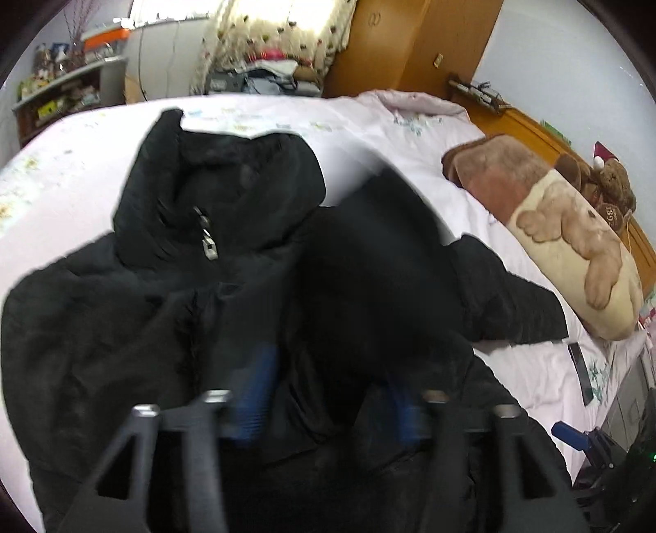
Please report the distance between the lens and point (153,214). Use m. Roughly 0.198 m.
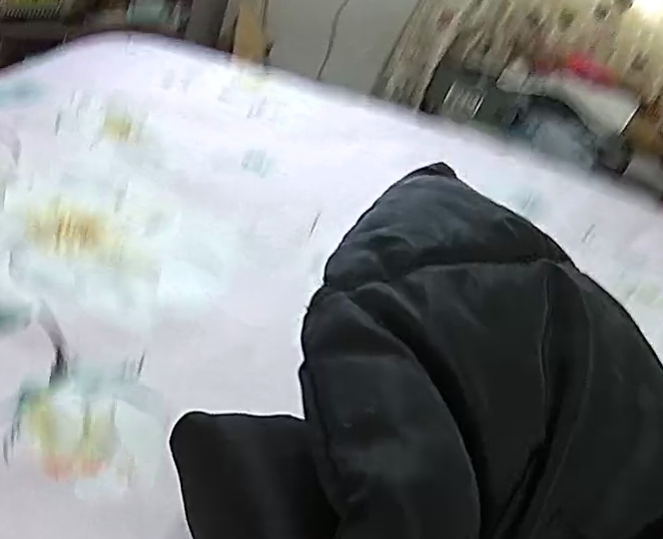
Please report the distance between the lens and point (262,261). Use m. Roughly 0.406 m.
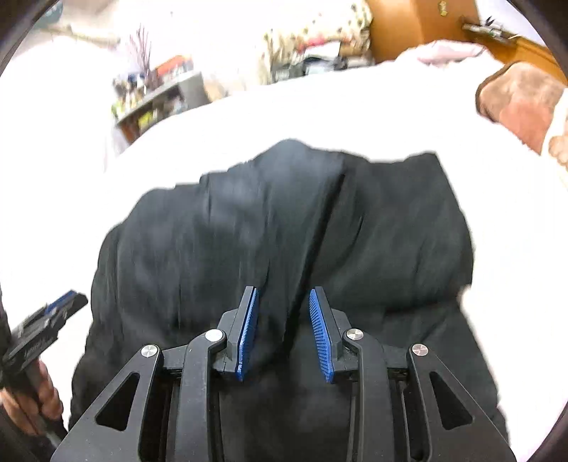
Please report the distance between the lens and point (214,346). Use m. Roughly 0.071 m.
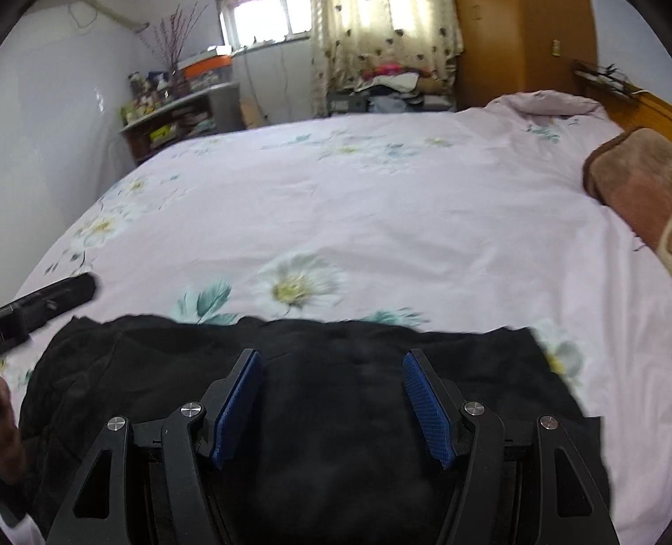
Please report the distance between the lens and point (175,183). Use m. Roughly 0.566 m.
